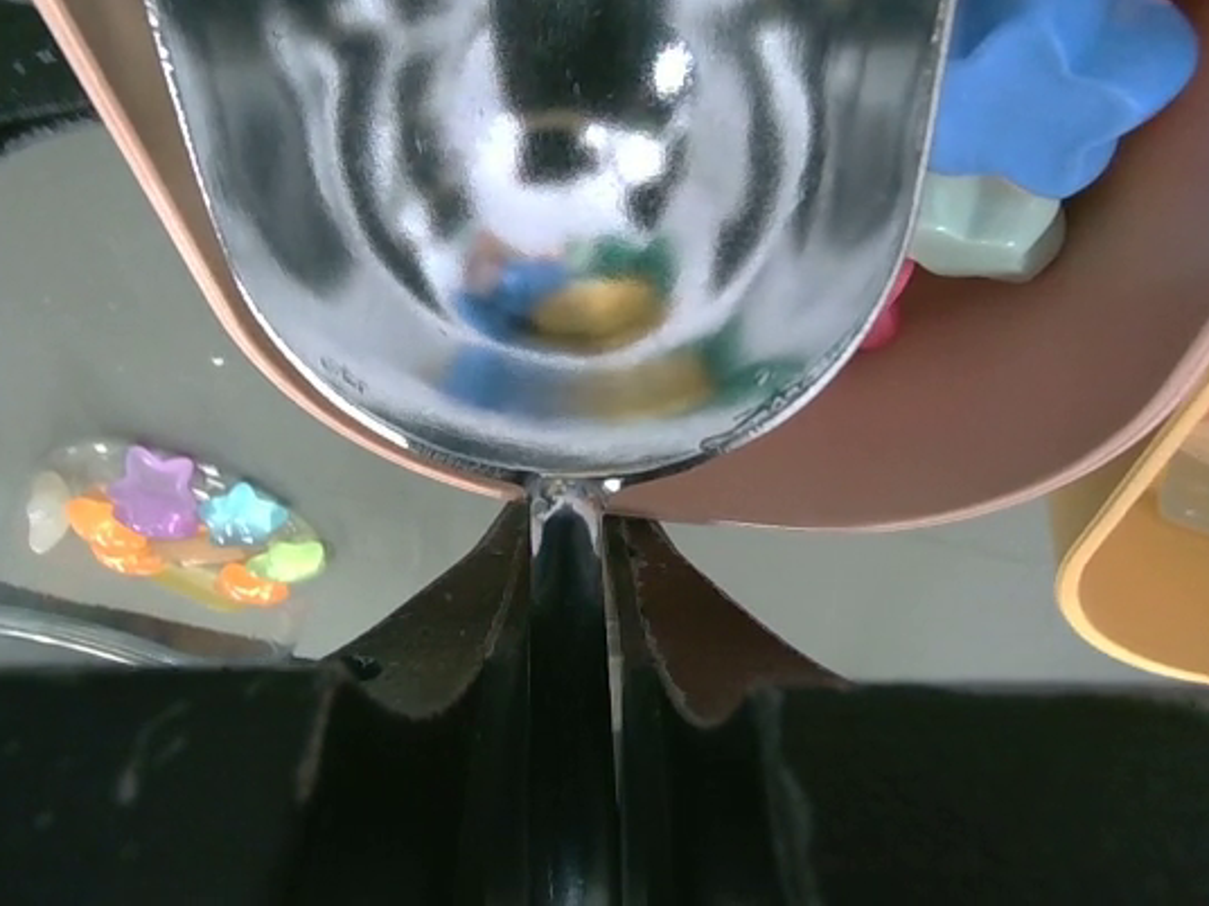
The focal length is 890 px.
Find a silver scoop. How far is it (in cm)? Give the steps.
Location: (560, 185)
Edges: (195, 160), (923, 160)
Apparent span = 923 - 195 = 728 px
Real span ≈ 7.2 cm
Distance from the camera = focal length · real span / apparent span = 890 · 7.2 / 728 = 8.8 cm
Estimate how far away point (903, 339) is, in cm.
11.9
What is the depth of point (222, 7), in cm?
7.9
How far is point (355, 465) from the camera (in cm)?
21.4
